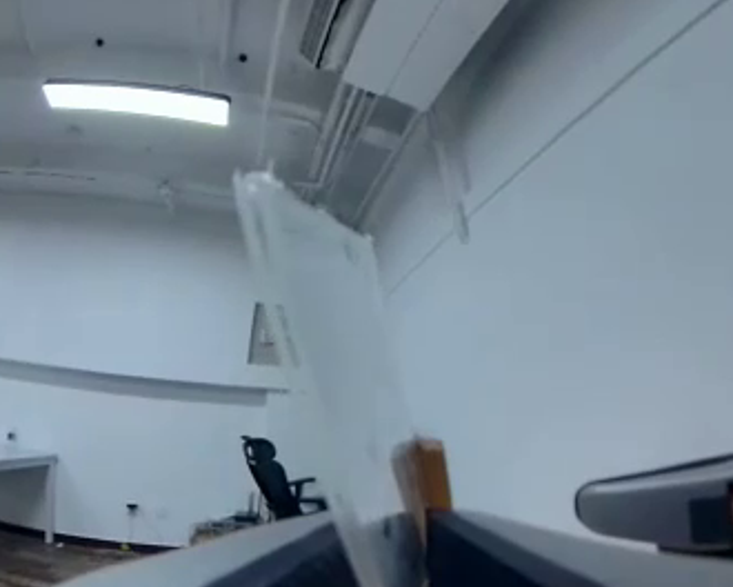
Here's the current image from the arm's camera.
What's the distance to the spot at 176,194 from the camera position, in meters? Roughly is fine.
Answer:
2.75 meters
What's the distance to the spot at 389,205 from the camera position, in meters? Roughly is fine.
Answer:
2.65 meters
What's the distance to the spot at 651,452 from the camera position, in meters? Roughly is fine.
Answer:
0.59 meters
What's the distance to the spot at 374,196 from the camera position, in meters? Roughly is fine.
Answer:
2.78 meters
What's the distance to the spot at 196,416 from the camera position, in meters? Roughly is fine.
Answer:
2.46 meters
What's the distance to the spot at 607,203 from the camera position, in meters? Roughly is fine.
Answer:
0.87 meters
